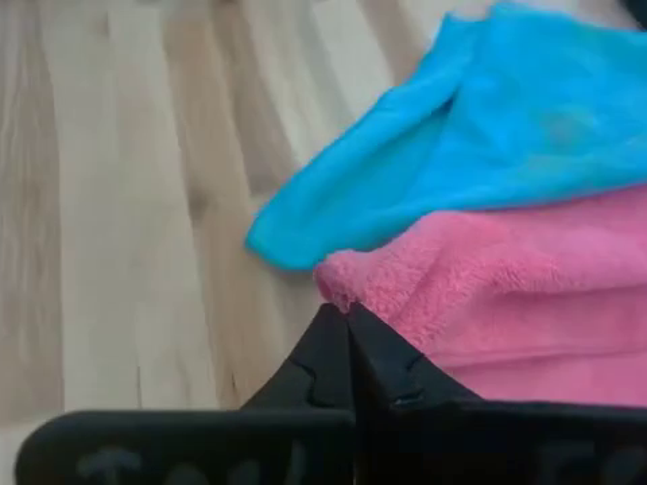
I'm trying to figure out how much farther back point <427, 151> is than point <562, 394>. Any idea? Give it in mm. Reply in plain English. Just about 64 mm.
Which object has the greater depth, point <534, 156> or point <248, 286>? Reply in plain English. Point <534, 156> is the more distant one.
What depth would a depth sensor at the camera report for point <108, 350>? Give it in mm. Reply in plain English. Depth: 252 mm.
Estimate how far from the lens point <345, 138> is. Give it in mm. Reply in plain English. Point <345, 138> sits about 313 mm away.
what is distance of point <336, 371> to the camera
Give it in mm. Reply in plain English. About 73 mm.
Let me check the distance from point <534, 156> to point <345, 138>. Give it in mm. Reply in plain English. I get 137 mm.
Give the 3D distance separating point <248, 286> and point <562, 394>. Give it in mm. Reply in plain English. I get 193 mm.
How far from point <336, 371> is point <427, 151>? Give it in mm. Reply in plain English. About 271 mm.
